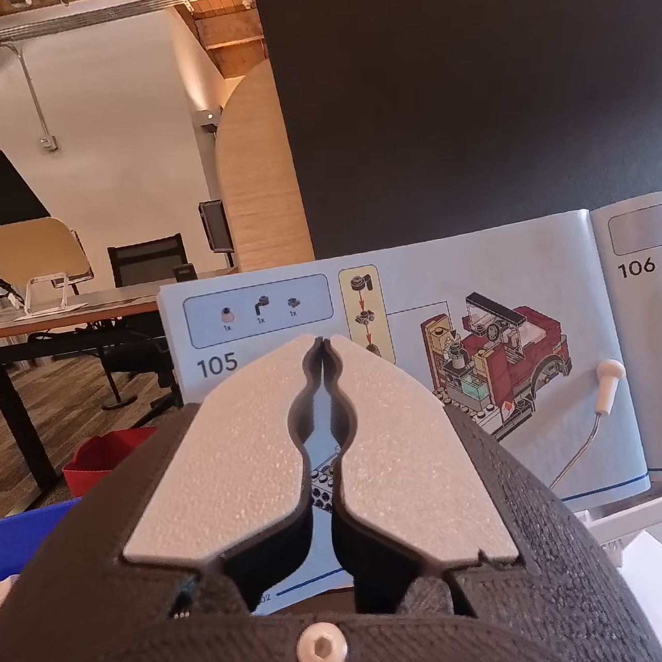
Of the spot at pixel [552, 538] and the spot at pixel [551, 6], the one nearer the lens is the spot at pixel [552, 538].
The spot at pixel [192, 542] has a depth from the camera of 6.3 centimeters.
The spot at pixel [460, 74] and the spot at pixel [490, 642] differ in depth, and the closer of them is the spot at pixel [490, 642].
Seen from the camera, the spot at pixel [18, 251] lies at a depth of 160.3 centimeters.
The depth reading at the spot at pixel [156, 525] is 6.5 centimeters.
